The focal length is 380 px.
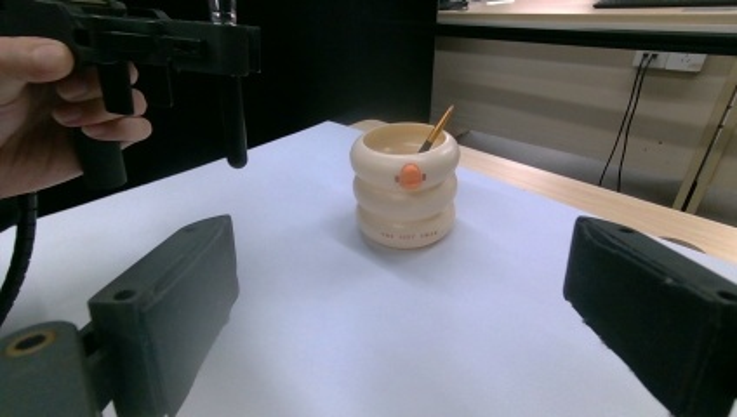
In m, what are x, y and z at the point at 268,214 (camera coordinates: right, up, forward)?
(-0.116, -0.008, 0.441)

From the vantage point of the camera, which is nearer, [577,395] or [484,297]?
[577,395]

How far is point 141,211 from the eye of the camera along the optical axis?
473 mm

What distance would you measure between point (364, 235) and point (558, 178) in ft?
0.962

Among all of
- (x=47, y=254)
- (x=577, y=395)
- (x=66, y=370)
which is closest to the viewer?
(x=66, y=370)

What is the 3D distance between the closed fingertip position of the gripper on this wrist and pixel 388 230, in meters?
0.242

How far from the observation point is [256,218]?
43.8 centimetres

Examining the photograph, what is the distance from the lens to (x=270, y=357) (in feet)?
0.897

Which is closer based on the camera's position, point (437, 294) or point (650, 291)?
point (650, 291)

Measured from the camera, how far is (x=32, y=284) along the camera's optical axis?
0.365 meters

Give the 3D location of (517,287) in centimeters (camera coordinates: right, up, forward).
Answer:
(12.4, -6.7, 31.4)

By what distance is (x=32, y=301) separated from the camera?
0.344 metres

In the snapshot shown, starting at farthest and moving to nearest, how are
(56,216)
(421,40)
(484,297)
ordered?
(421,40) → (56,216) → (484,297)

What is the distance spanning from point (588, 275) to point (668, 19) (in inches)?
48.06

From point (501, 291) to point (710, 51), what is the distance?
879 mm

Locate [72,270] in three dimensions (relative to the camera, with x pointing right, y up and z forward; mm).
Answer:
(-300, -64, 380)

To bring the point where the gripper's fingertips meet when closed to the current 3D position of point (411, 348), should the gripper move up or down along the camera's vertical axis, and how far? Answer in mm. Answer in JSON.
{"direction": "down", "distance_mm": 95}

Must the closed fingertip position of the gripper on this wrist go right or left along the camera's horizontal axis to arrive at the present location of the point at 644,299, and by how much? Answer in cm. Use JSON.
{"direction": "right", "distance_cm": 4.3}

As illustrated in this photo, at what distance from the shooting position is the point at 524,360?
25.6 centimetres

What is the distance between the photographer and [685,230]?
0.393 metres

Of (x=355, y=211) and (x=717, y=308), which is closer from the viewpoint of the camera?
(x=717, y=308)

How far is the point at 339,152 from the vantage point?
584 millimetres

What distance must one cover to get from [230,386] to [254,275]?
0.371ft

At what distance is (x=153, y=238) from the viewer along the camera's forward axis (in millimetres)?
417

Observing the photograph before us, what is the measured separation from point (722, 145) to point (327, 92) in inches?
47.38

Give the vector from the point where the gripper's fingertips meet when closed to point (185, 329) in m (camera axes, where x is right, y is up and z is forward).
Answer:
(-0.043, -0.016, -0.042)

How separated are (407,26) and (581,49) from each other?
59.9 centimetres
